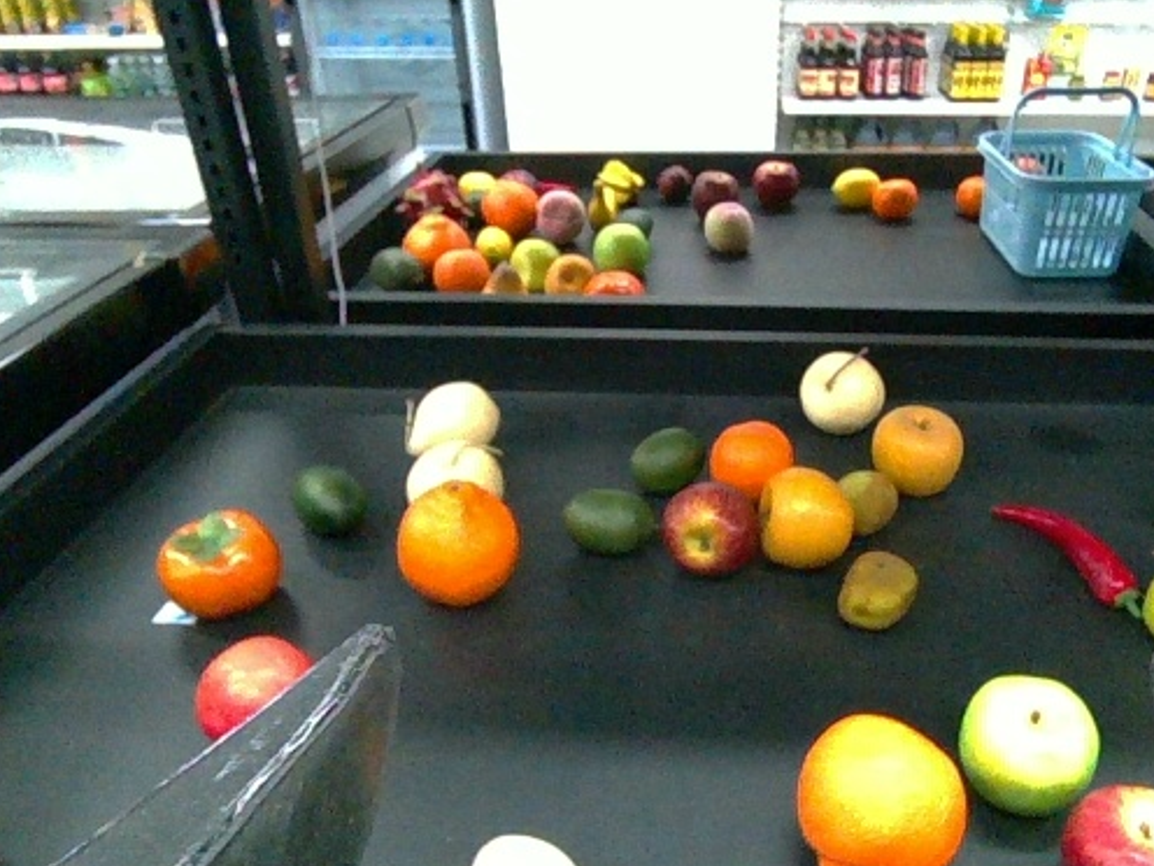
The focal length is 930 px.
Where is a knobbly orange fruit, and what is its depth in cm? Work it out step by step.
Pixel: (880, 799)
Edge pixels: (804, 836), (957, 769)
Apparent span = √((957 - 804)² + (836 - 769)²) = 167 px
Actual span ≈ 9.5 cm
Depth = focal length · actual span / apparent span = 930 · 9.5 / 167 = 52.9 cm
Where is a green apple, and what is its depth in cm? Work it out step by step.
Pixel: (1031, 743)
Edge pixels: (1020, 816), (1038, 675)
Apparent span = √((1038 - 1020)² + (816 - 675)²) = 142 px
Actual span ≈ 8.7 cm
Depth = focal length · actual span / apparent span = 930 · 8.7 / 142 = 57.0 cm
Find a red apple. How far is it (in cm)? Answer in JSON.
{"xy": [1138, 864], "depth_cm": 48.4}
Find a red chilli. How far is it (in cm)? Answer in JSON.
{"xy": [1069, 550], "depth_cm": 79.4}
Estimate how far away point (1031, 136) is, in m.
1.57
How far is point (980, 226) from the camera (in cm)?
158.8
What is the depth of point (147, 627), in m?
0.73
